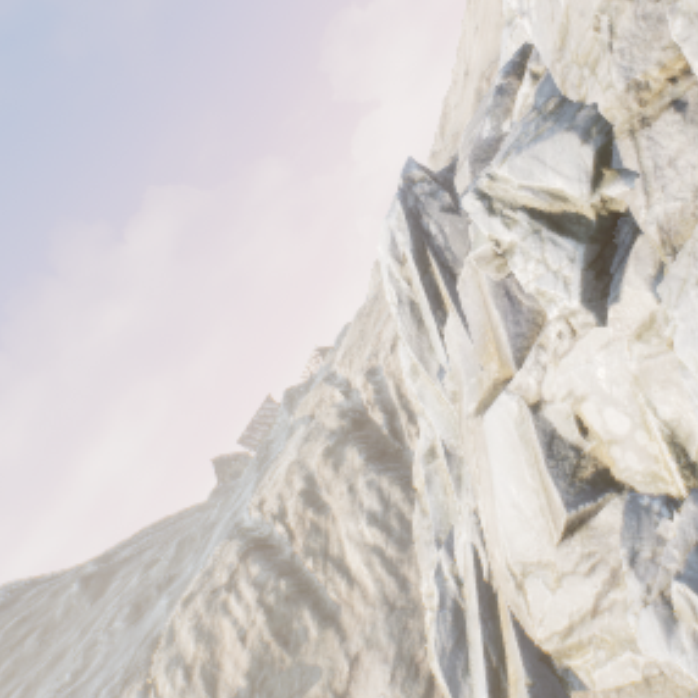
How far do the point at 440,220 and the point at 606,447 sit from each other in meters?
9.77

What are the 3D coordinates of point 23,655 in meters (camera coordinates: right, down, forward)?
(-31.19, 29.35, 87.55)

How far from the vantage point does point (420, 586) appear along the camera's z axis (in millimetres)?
28840

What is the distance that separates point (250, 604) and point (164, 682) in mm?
6417

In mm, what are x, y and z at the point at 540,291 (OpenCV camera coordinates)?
(4601, -1405, 17984)

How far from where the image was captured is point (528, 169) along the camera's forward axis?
17.7 m

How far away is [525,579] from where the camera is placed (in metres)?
20.6

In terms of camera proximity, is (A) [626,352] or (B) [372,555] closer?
(A) [626,352]

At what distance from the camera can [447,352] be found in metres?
24.5

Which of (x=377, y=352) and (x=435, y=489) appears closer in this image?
(x=435, y=489)

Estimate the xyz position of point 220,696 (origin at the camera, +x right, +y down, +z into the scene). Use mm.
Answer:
(-4902, 14058, 35706)

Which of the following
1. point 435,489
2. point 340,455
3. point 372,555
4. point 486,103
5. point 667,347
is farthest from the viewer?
point 340,455

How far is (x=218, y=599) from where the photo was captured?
4191cm

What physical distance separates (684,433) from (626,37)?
819 cm

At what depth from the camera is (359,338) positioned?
5035 centimetres

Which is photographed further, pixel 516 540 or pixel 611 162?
pixel 516 540

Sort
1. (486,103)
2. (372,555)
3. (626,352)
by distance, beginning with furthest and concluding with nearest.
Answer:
(372,555)
(486,103)
(626,352)

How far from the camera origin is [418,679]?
25961 millimetres

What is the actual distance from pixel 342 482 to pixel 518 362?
18033 mm

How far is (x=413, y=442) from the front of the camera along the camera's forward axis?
33468 millimetres

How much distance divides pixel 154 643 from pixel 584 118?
4496 centimetres

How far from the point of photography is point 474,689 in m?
22.5

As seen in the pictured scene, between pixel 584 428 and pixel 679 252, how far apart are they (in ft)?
17.0
